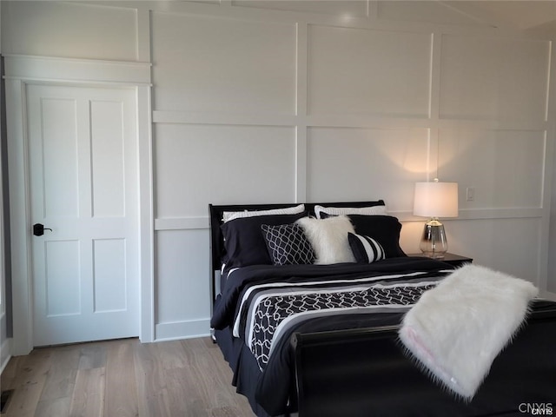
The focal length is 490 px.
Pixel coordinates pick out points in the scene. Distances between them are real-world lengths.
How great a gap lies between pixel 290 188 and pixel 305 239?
29.4 inches

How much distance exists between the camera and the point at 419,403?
1.93m

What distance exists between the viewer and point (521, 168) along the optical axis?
4.59 m

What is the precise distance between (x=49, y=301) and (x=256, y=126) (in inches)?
80.1

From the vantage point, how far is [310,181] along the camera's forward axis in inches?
157

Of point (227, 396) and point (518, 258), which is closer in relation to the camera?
point (227, 396)

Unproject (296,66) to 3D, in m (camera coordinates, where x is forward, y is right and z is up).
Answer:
(3.88, 0.15, 1.13)

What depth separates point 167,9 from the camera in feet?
11.6

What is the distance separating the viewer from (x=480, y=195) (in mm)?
4477

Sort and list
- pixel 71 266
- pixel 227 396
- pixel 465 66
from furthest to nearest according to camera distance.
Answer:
pixel 465 66, pixel 71 266, pixel 227 396

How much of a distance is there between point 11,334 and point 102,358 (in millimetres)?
671

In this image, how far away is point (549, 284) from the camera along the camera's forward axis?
15.5 ft

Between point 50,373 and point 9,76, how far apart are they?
1.99 meters

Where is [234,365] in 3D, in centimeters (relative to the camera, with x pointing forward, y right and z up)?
(283, -26, -91)

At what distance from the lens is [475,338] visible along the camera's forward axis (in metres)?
1.84

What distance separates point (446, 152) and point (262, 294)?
102 inches

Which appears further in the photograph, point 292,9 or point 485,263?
point 485,263

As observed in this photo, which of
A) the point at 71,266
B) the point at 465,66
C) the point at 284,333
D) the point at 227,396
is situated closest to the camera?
the point at 284,333

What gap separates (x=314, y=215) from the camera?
12.7 feet

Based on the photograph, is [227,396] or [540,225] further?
[540,225]

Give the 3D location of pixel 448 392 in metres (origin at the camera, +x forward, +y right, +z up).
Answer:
(1.90, 0.67, -0.72)

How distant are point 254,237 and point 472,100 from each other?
2465mm

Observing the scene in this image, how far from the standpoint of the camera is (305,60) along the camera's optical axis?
3.89 m
